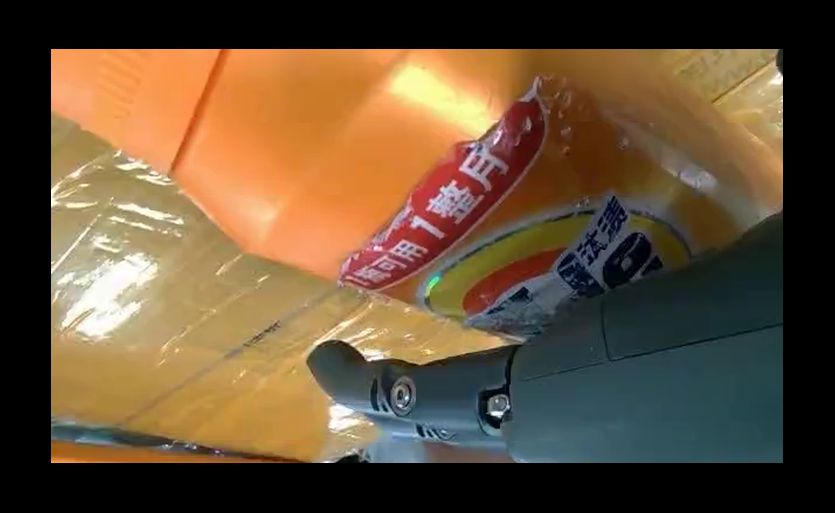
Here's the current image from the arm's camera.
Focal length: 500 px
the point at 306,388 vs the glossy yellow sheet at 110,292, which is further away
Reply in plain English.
It's the point at 306,388.
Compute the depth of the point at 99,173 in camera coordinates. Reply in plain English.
That's 16.9 centimetres.
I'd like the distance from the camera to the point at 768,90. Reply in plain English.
Roughly 16.4 centimetres from the viewpoint.
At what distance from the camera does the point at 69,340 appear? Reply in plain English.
The camera is 23.7 centimetres from the point at 69,340.
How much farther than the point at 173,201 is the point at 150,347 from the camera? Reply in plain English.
About 6.6 centimetres.
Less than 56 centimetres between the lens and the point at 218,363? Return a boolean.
True
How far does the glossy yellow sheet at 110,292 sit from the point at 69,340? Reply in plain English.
They're about 4.4 centimetres apart.
